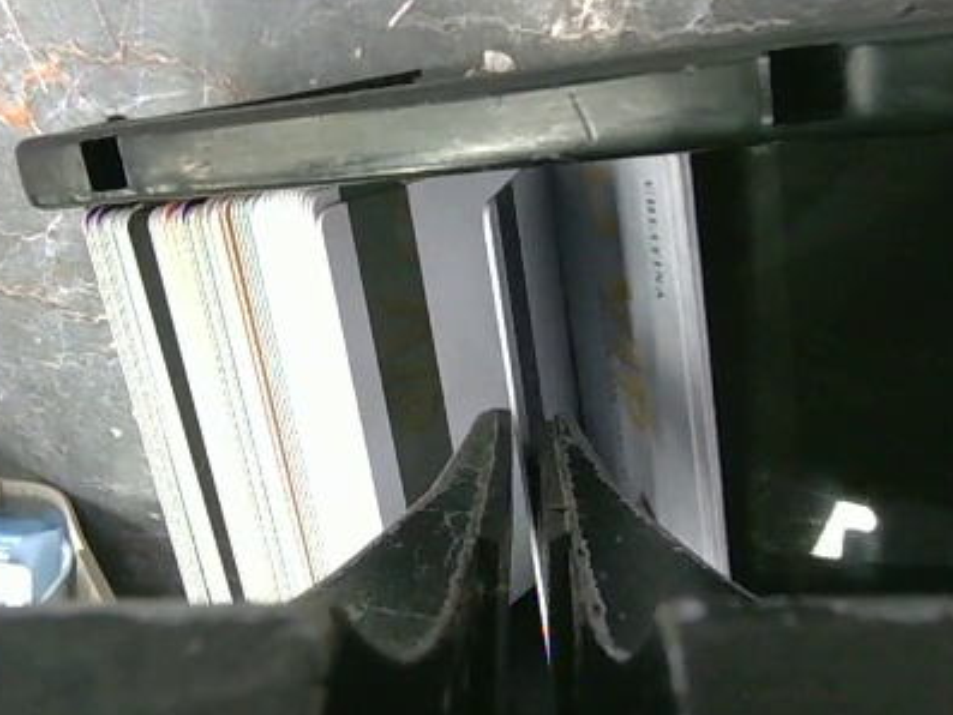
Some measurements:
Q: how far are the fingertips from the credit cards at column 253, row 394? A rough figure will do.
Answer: 4 centimetres
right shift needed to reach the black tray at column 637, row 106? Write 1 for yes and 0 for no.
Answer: 1
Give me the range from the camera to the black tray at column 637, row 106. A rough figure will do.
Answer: 9 centimetres
